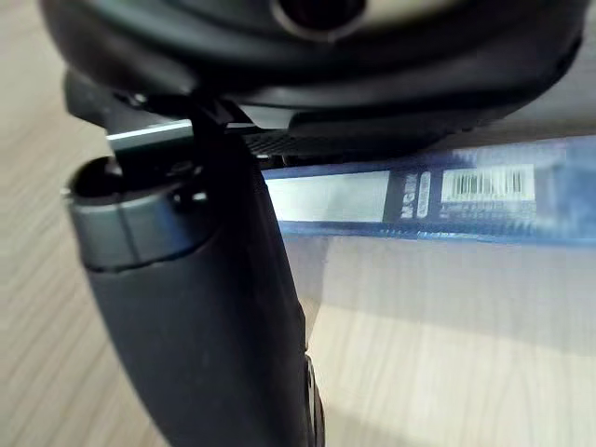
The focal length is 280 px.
In this image, the depth of the point at 157,128 is roughly 2 inches.
In the comparison between the point at 276,360 and the point at 506,47, the closer to the camera is the point at 506,47.
A string stretched from the point at 260,357 to the point at 260,248 would measure 1 inch.
From where the picture was taken, the point at 275,423 is about 3 inches away.
The point at 275,423 lies at a distance from the point at 157,128 of about 3 inches.
Measured point to point, the point at 229,423 and the point at 506,47 are 3 inches apart.
